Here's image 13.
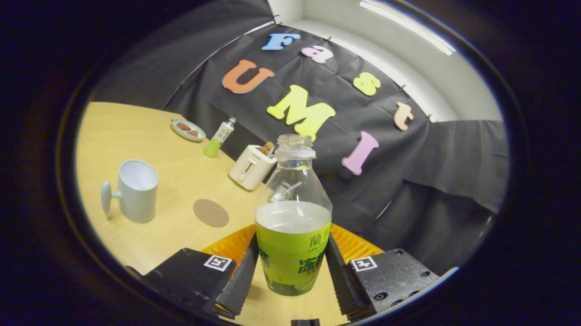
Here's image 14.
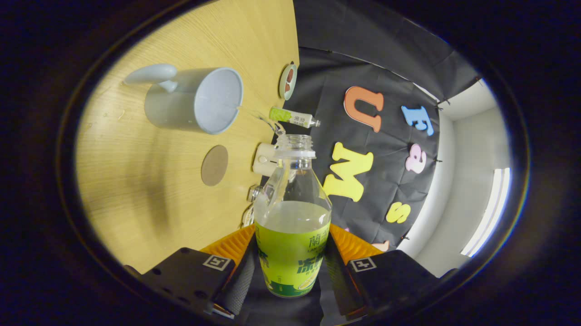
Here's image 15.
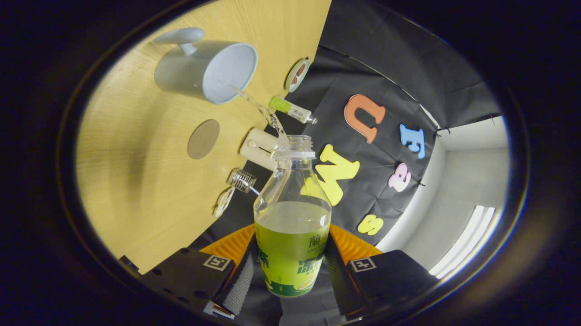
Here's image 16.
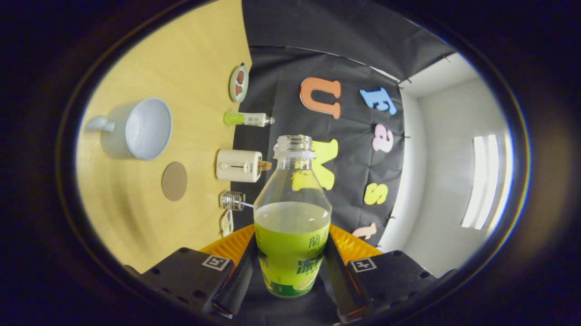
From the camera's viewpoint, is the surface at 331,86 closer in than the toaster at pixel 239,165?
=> no
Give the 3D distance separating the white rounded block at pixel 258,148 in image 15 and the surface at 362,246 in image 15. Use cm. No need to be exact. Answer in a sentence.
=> A straight line from the white rounded block at pixel 258,148 in image 15 to the surface at 362,246 in image 15 would be 51 cm long.
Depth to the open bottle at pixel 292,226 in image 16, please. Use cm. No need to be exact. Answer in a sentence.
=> The camera is separated from the open bottle at pixel 292,226 in image 16 by 9 cm.
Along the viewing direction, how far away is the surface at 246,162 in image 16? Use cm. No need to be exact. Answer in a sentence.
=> In camera coordinates, the surface at 246,162 in image 16 has a depth of 53 cm.
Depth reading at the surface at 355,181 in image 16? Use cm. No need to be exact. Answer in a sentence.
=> The surface at 355,181 in image 16 has a depth from the camera of 98 cm.
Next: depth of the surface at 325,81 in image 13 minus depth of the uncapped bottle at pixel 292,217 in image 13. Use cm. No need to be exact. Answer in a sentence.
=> From the camera, the surface at 325,81 in image 13 is more distant than the uncapped bottle at pixel 292,217 in image 13 by 71 cm.
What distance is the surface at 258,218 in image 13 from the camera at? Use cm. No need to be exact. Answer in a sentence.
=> The camera is separated from the surface at 258,218 in image 13 by 10 cm.
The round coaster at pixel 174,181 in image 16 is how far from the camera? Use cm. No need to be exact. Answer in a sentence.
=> Along the camera's viewing axis, the round coaster at pixel 174,181 in image 16 is 31 cm out.
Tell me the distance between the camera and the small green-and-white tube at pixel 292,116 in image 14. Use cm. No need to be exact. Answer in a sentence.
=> The distance from the camera to the small green-and-white tube at pixel 292,116 in image 14 comes out to 57 cm.
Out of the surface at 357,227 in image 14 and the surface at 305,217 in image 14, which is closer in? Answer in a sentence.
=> Between the surface at 305,217 in image 14 and the surface at 357,227 in image 14, the nearer to the camera turns out to be the surface at 305,217 in image 14.
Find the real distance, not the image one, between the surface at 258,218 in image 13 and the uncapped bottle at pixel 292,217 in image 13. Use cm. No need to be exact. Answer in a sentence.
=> The straight-line distance between the surface at 258,218 in image 13 and the uncapped bottle at pixel 292,217 in image 13 is 3 cm.
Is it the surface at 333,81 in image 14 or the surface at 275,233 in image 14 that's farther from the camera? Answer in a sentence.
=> Between the surface at 275,233 in image 14 and the surface at 333,81 in image 14, the one that lies farther from the camera is the surface at 333,81 in image 14.
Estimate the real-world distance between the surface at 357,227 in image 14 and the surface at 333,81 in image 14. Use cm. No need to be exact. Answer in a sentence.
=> The real-world distance between the surface at 357,227 in image 14 and the surface at 333,81 in image 14 is approximately 116 cm.
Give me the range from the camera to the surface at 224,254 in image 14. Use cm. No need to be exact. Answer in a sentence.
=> The surface at 224,254 in image 14 appears at a camera distance of 7 cm.
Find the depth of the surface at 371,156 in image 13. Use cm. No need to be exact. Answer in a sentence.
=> The surface at 371,156 in image 13 appears at a camera distance of 86 cm.
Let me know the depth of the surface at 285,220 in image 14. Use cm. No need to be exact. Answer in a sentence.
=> From the lens, the surface at 285,220 in image 14 is about 9 cm away.
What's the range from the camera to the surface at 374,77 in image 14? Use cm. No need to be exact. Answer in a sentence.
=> From the lens, the surface at 374,77 in image 14 is about 73 cm away.
